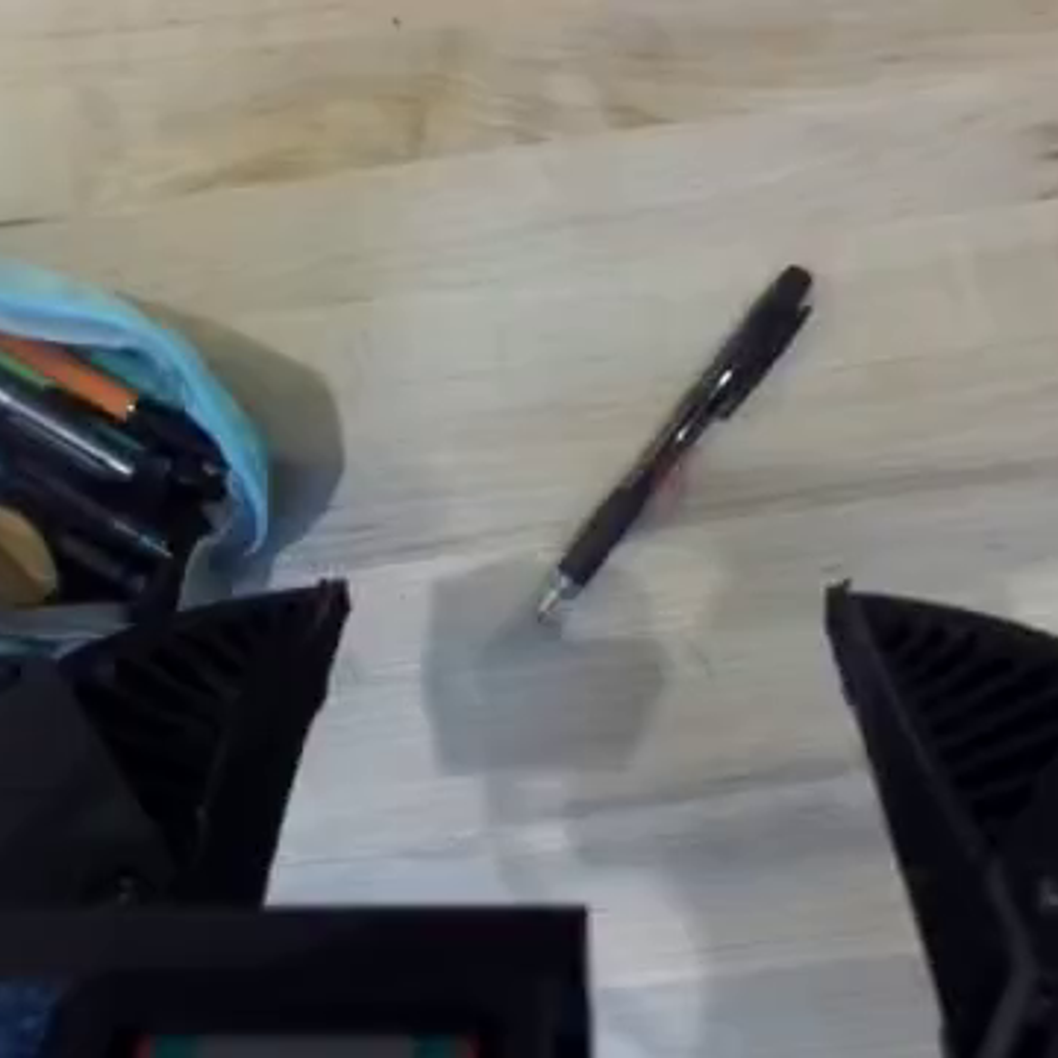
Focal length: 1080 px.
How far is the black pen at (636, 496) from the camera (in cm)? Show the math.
Actual span ~ 14.3 cm
Edges: (540, 619), (810, 274)
Span in the image = sqrt((810 - 540)**2 + (619 - 274)**2) = 438 px
Distance from the camera = focal length * actual span / span in the image = 1080 * 14.3 / 438 = 35.3 cm
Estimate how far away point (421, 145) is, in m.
0.371
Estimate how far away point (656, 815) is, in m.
0.350
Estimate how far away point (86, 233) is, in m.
0.374
